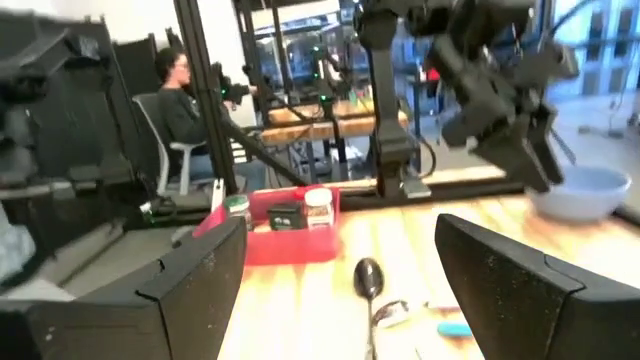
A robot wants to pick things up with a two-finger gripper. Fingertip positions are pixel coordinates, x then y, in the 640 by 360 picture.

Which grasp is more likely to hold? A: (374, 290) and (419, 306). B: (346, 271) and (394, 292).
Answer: B

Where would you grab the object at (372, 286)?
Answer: [[346, 283], [390, 280]]

